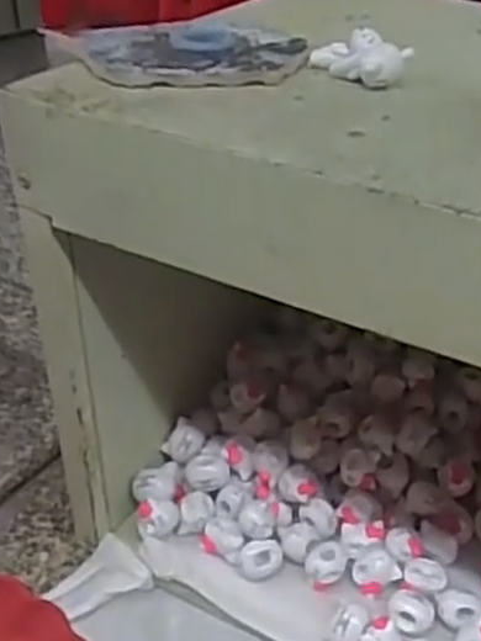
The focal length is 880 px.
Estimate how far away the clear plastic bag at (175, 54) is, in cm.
41.7
